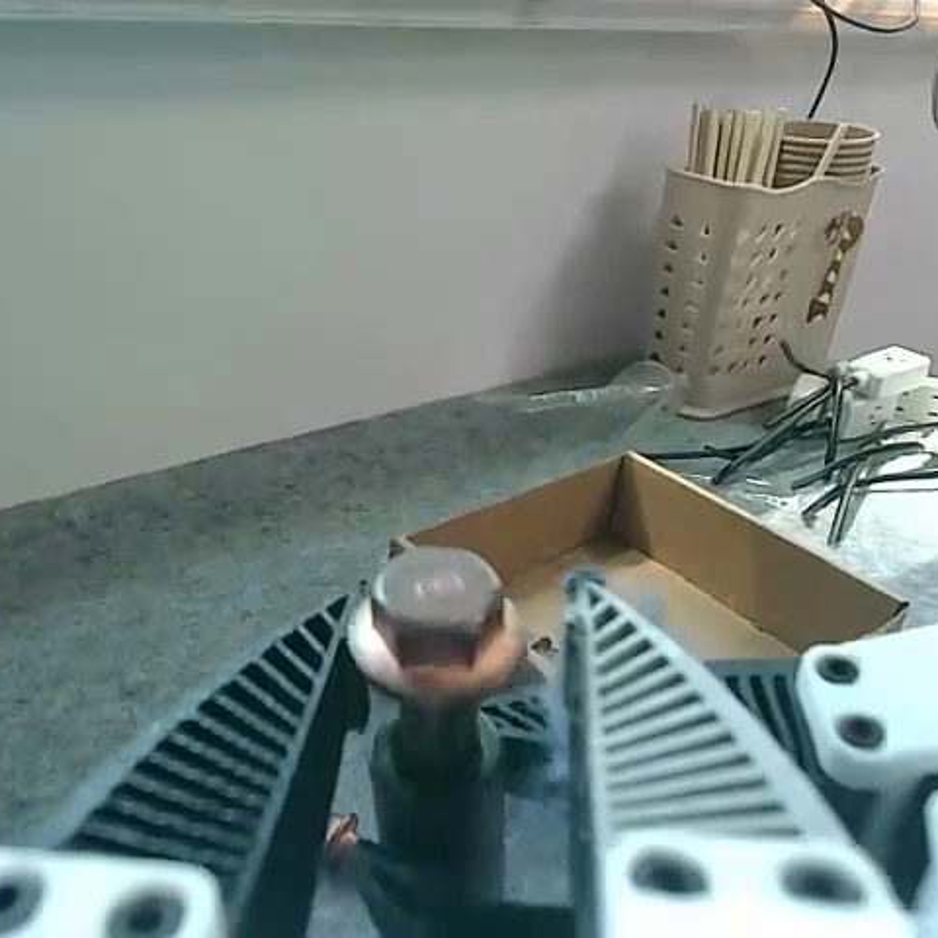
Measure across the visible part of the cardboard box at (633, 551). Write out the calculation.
Real size ~ 18.3 cm
Endpoints: (424, 530), (854, 574)
Size in the image = sqrt((854 - 424)**2 + (574 - 530)**2) = 432 px
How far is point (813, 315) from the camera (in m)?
0.64
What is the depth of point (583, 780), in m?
0.09
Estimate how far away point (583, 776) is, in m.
0.09
